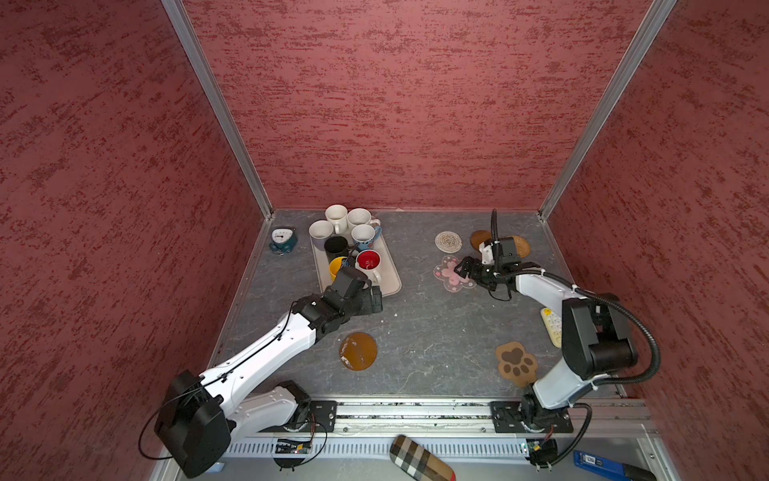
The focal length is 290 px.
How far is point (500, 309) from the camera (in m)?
0.96
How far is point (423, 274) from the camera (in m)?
1.04
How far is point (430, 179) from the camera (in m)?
1.14
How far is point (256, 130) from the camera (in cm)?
99.1
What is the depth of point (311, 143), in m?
1.02
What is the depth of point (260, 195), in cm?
118.8
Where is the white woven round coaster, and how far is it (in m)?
(449, 242), 1.129 m
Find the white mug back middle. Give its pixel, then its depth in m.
(337, 214), 1.124 m
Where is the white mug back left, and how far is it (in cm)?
(320, 230), 107.8 cm
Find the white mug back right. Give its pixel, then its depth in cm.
(357, 217), 113.2 cm
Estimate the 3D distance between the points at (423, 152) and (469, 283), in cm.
49.2
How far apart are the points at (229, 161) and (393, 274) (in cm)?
69.1
